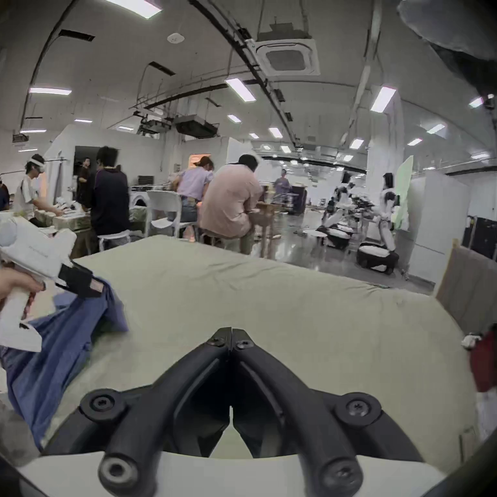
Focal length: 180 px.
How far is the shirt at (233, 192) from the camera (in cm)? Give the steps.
True span ≈ 59.3 cm
Endpoints: (219, 234), (243, 165)
Apparent span = √((243 − 219)² + (234 − 165)²) = 73 px
Depth = focal length × true span ÷ apparent span = 180 × 59.3 ÷ 73 = 146.2 cm
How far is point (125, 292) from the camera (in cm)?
55.8
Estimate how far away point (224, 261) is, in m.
0.93
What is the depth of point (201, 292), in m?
0.63
